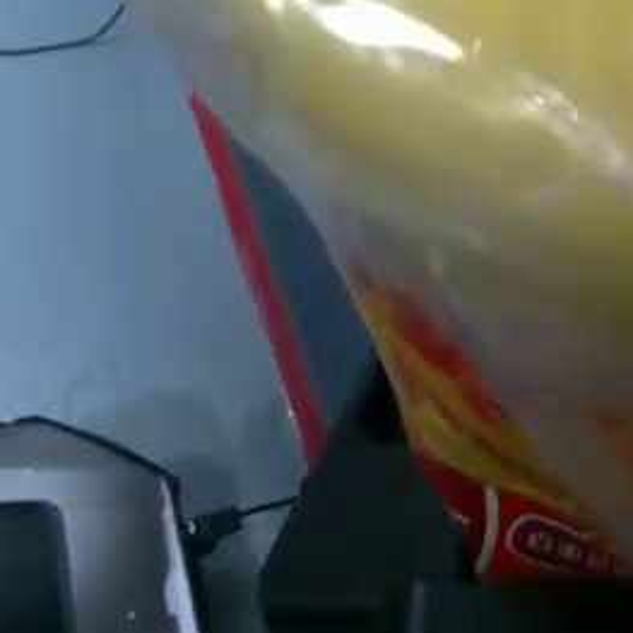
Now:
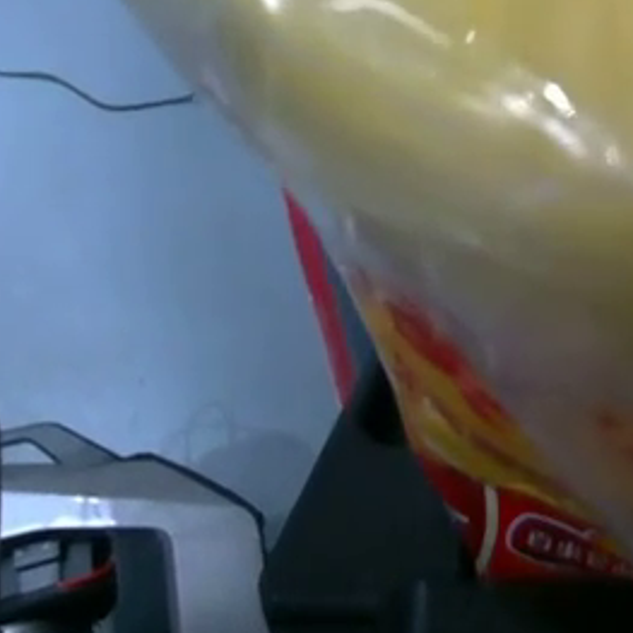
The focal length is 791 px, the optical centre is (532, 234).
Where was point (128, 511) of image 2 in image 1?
[8, 483]
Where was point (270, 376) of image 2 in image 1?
[186, 331]
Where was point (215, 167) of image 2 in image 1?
[118, 109]
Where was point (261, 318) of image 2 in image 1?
[174, 269]
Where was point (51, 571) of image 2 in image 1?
out of view
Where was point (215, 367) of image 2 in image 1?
[121, 324]
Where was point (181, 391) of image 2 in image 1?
[82, 352]
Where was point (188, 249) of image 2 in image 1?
[89, 198]
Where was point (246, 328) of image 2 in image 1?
[157, 281]
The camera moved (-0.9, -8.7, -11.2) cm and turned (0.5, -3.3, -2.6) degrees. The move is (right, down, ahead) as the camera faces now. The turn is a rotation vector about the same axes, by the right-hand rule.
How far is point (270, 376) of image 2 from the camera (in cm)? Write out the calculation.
Same point in image 1: (186, 331)
Lens distortion: small
With the camera's turn undone = (186, 331) rotated by (-0.5, 3.3, 2.6) degrees = (235, 321)
Shift in y = 321 - 376 = -55 px
Pixels from centre = 321 - 234 = 87 px
Depth = (focal length * move down - pixels from centre * move ahead) / shift = (791 * (-8.7) - 87 * (-11.2)) / (-55) = (-6881.7 - (-974.4)) / (-55) = -5907.3 / (-55) = 107.4 cm
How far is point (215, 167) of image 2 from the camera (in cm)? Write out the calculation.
Same point in image 1: (118, 109)
Lens distortion: small
With the camera's turn undone = (118, 109) rotated by (-0.5, 3.3, 2.6) degrees = (181, 102)
Shift in y = 102 - 167 = -65 px
Pixels from centre = 102 - 234 = -132 px
Depth = (focal length * move down - pixels from centre * move ahead) / shift = (791 * (-8.7) - (-132) * (-11.2)) / (-65) = (-6881.7 - 1478.4) / (-65) = -8360.1 / (-65) = 128.6 cm
